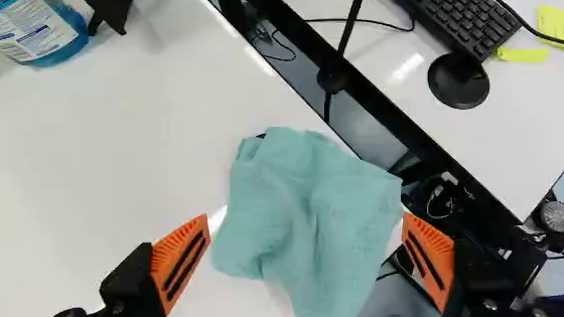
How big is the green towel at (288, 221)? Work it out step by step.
Physical size ≈ 19.2 cm
Opposite edges: (230, 189), (377, 272)
Apparent size = √((377 - 230)² + (272 - 189)²) = 169 px
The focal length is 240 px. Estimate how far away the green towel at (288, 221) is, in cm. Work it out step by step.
Distance = focal length · physical size / apparent size = 240 · 19.2 / 169 = 27.3 cm
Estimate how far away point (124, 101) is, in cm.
33.8
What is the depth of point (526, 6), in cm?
37.6
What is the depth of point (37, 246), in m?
0.291
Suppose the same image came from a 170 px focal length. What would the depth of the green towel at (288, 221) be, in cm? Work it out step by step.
Distance = focal length · physical size / apparent size = 170 · 19.2 / 169 = 19.3 cm
